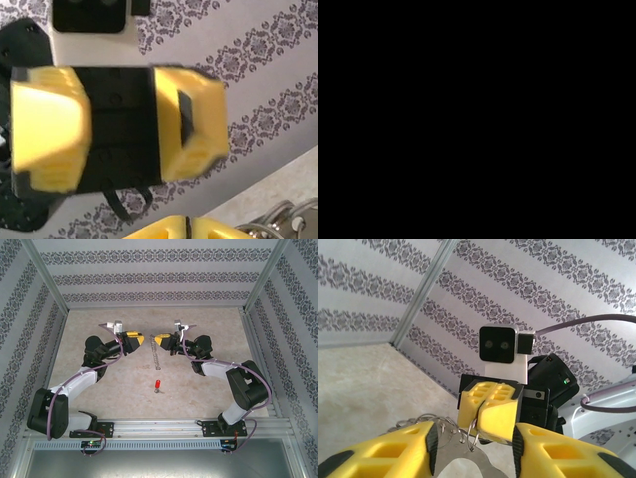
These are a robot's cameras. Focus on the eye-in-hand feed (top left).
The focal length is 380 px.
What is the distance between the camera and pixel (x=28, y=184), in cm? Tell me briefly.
The range from the camera to pixel (x=28, y=184) is 15.9 centimetres.

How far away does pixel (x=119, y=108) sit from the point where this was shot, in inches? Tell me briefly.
The estimated depth of pixel (x=119, y=108) from the camera is 8.4 inches.

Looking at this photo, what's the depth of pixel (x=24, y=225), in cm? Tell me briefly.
In this image, the depth of pixel (x=24, y=225) is roughly 31.3 centimetres.

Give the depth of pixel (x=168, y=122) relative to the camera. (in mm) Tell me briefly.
Measured from the camera, pixel (x=168, y=122) is 178 millimetres away.

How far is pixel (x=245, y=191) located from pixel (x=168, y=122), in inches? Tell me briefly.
distance from pixel (x=245, y=191) to pixel (x=168, y=122) is roughly 21.8 inches

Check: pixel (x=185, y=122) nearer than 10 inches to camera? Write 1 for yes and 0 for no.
1

